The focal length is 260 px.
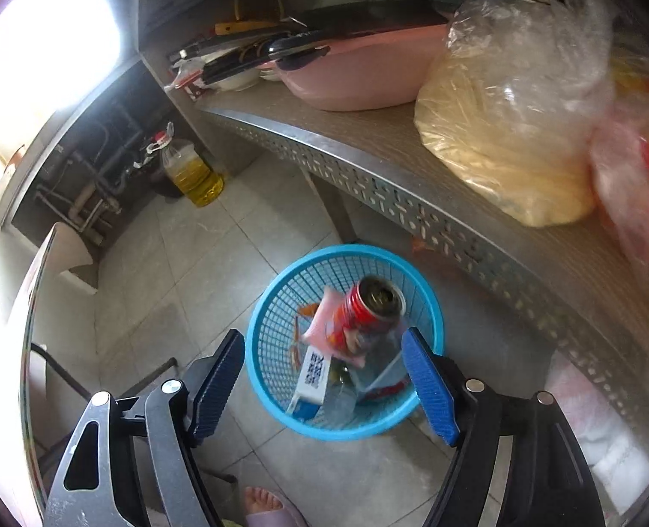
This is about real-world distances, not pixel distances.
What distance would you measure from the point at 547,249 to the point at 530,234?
16 mm

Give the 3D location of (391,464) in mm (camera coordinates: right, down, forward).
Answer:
(121, 361, 360)

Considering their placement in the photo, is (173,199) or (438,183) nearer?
(438,183)

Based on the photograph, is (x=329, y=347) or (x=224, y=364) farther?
(x=329, y=347)

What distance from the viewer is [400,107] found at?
251 millimetres

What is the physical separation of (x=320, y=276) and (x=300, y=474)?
0.396 metres

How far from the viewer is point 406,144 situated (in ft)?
0.706

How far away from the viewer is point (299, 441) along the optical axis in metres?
0.432

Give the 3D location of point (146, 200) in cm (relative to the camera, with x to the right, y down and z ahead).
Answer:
(-104.1, -37.4, 125.4)

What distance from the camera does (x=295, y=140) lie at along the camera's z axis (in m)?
0.283

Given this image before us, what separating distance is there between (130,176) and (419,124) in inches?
59.29

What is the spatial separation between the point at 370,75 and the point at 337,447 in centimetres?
57.7

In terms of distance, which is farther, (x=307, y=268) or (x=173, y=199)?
(x=173, y=199)

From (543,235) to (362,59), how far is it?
0.753 ft

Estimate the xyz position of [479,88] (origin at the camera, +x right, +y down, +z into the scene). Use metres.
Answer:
(0.110, -0.125, 0.131)

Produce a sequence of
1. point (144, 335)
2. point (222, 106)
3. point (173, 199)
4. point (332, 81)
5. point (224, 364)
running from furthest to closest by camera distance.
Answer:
point (173, 199), point (144, 335), point (222, 106), point (332, 81), point (224, 364)

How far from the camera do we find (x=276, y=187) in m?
0.859

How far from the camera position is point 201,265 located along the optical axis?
0.784 meters

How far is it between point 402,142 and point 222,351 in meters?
0.222

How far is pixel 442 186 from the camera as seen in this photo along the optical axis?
17.9 cm

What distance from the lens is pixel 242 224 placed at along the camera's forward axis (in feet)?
2.682

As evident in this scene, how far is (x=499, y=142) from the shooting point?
0.142 m

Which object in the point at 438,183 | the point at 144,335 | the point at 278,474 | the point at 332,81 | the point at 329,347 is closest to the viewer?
the point at 438,183
